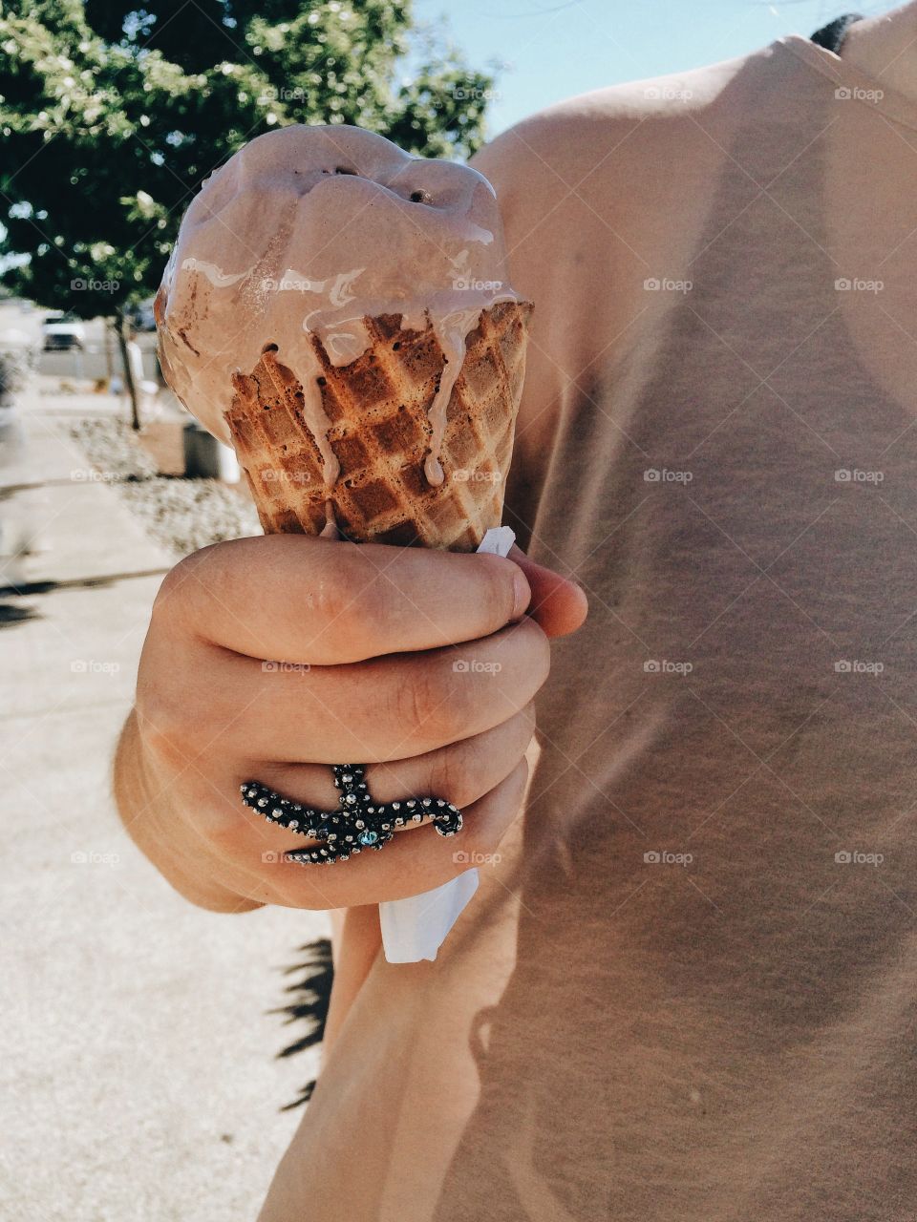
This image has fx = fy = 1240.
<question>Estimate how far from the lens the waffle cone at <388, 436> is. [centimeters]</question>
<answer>25 cm</answer>
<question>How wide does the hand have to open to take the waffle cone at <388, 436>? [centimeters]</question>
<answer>6 cm</answer>
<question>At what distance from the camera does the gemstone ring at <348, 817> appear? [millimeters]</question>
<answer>234 mm</answer>
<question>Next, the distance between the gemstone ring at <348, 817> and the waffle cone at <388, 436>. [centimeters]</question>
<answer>8 cm</answer>
